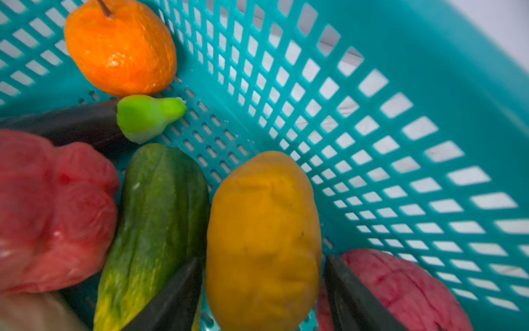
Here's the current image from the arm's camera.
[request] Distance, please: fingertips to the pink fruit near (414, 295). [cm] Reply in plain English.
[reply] 7.0 centimetres, roughly.
